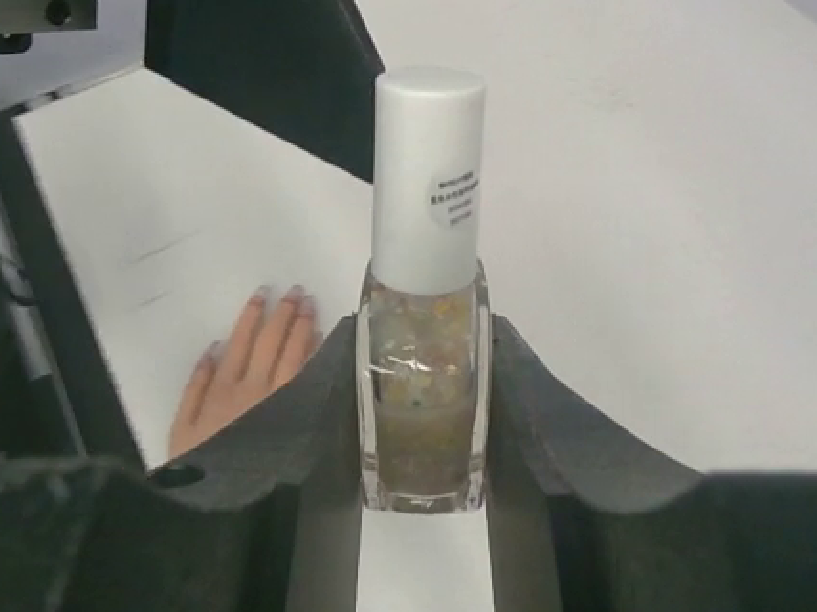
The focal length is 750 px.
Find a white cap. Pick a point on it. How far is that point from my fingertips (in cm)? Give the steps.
Where the fingertips would meet: at (425, 335), depth ≈ 14.9 cm
White cap: at (431, 161), depth ≈ 10.7 cm
Ahead = object depth - fingertip depth = 10.7 - 14.9 = -4.2 cm
Right of the fingertips ≈ 0.1 cm
Down from the fingertips ≈ -3.0 cm
Distance = √(ahead² + right² + down²) = √((-4.2)² + 0.1² + (-3.0)²) = 5.2 cm
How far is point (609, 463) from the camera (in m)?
0.079
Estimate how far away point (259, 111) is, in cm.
16.1
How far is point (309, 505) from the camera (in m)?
0.074
